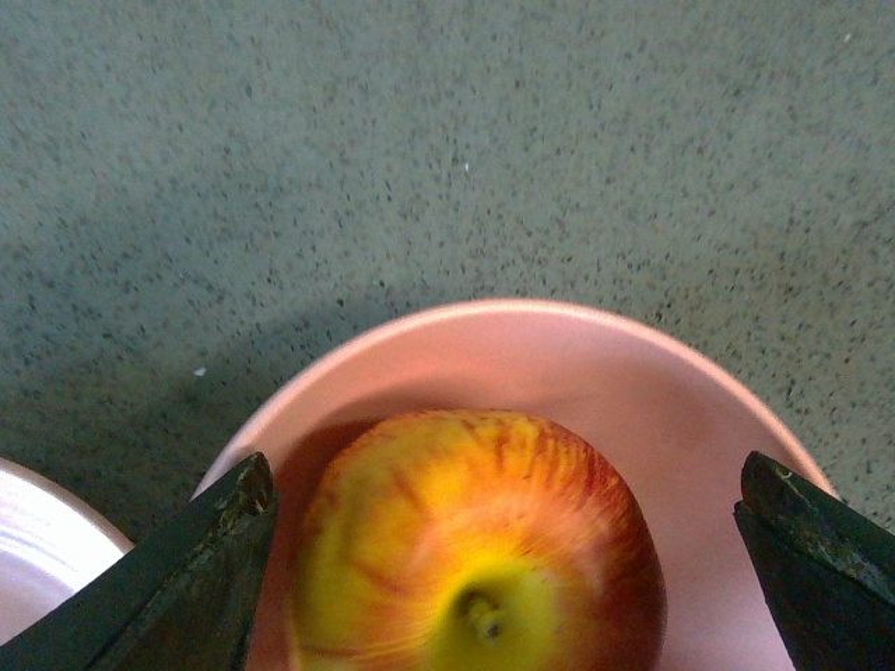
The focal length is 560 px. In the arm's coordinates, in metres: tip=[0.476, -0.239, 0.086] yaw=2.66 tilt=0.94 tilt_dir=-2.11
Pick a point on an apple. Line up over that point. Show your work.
Apple: pixel (473, 541)
Spot straight below the gripper: (495, 461)
Offset right in the picture: about -0.005 m
Offset up in the picture: about -0.014 m
Picture right, in the arm's axes = (cos(yaw), sin(yaw)) = (cos(2.66), sin(2.66)) = (-0.886, 0.463)
Picture up, in the arm's axes = (-sin(yaw), cos(yaw)) = (-0.463, -0.886)
Move = offset right * picture right + offset up * picture up = -0.005 * (-0.886, 0.463) + (-0.014) * (-0.463, -0.886) = (0.011, 0.010) m
Target = tip + move = (0.476, -0.239) + (0.011, 0.010) = (0.487, -0.229) m
Length of the move = sqrt(0.011^2 + 0.010^2) = 0.015 m
Lined up before the move (within 0.02 m)? 0.015 < 0.02, so yes
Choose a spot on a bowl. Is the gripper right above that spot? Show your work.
Bowl: pixel (666, 415)
Spot straight below the gripper: (495, 461)
Offset right in the picture: about 0.041 m
Offset up in the picture: about 0.015 m
Picture right, in the arm's axes = (cos(yaw), sin(yaw)) = (cos(2.66), sin(2.66)) = (-0.886, 0.463)
Picture up, in the arm's axes = (-sin(yaw), cos(yaw)) = (-0.463, -0.886)
Move = offset right * picture right + offset up * picture up = 0.041 * (-0.886, 0.463) + 0.015 * (-0.463, -0.886) = (-0.043, 0.006) m
Target = tip + move = (0.476, -0.239) + (-0.043, 0.006) = (0.433, -0.233) m
Length of the move = sqrt((-0.043)^2 + 0.006^2) = 0.043 m
Lined up (within 0.02 m)? 0.043 >= 0.02, so no
